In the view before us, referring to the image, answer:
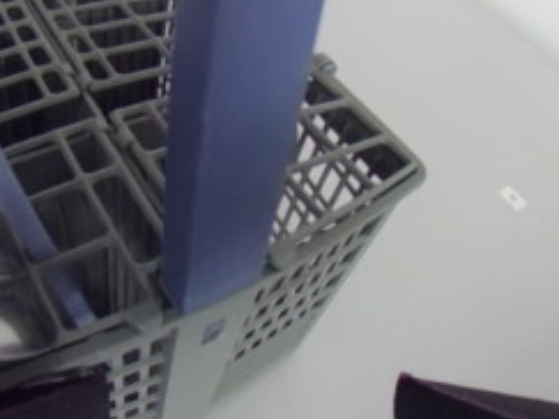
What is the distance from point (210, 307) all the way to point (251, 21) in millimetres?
73

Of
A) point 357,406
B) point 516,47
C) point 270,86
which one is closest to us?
point 270,86

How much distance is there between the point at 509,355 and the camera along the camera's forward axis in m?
0.255

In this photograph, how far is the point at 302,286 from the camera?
0.541 ft

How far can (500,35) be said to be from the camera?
0.520 metres

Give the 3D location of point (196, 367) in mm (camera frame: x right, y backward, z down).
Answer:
(-24, -145, 45)

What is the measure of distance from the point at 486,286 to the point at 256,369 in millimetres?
149

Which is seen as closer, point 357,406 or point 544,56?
point 357,406

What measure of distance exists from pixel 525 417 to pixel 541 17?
0.595 m

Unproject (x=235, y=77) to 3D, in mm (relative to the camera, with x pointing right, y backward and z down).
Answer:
(-6, -78, -20)

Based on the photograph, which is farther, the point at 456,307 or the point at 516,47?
the point at 516,47

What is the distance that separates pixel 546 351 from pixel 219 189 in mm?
249

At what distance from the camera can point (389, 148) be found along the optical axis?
0.164 metres

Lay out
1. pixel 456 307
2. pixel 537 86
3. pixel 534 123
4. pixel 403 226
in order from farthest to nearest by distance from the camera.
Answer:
pixel 537 86 → pixel 534 123 → pixel 403 226 → pixel 456 307

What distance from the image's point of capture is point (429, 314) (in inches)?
10.26

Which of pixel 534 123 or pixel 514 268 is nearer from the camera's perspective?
pixel 514 268

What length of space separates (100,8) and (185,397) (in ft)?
0.467

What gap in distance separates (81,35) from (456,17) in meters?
0.461

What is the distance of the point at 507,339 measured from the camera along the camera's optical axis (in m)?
0.262

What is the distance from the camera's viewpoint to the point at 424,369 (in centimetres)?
23.9

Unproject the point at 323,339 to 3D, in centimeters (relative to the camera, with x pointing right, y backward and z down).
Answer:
(2.1, -23.8, 6.0)

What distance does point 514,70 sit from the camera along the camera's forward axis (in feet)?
1.550

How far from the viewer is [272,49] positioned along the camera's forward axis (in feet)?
0.255
